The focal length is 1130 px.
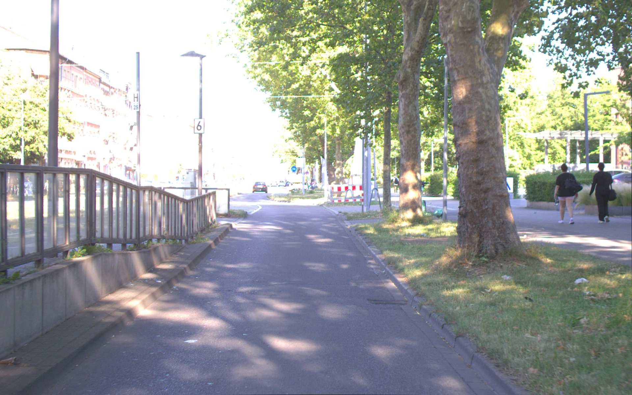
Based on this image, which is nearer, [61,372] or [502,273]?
[61,372]

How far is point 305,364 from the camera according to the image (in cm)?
961

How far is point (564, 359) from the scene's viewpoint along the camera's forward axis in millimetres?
8872

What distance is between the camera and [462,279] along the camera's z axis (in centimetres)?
1593

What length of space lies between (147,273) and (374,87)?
21430 mm

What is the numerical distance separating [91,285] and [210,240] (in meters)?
13.1

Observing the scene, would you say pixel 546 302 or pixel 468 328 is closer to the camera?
pixel 468 328

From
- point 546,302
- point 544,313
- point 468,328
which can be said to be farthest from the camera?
point 546,302

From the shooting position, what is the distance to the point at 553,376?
811 centimetres

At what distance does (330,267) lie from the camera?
20.1 m

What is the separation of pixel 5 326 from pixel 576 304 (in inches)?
263

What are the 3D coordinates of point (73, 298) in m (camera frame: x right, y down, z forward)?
(-2.31, 1.00, 10.83)

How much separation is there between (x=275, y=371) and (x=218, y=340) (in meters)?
1.78

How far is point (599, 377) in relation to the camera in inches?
321

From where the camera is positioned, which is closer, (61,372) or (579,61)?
(61,372)

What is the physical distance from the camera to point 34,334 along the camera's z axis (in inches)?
366

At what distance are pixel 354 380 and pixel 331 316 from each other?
4.09 meters

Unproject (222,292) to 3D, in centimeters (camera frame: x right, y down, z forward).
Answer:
(-128, 137, 1568)

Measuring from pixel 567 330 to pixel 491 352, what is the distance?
1.05m

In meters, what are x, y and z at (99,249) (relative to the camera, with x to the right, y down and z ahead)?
(-2.38, 0.62, 12.51)

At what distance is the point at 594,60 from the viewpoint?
2818 centimetres

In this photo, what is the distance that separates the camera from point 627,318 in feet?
35.0

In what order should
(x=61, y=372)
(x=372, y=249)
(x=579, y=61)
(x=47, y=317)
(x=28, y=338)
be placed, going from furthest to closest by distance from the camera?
(x=579, y=61)
(x=372, y=249)
(x=47, y=317)
(x=28, y=338)
(x=61, y=372)
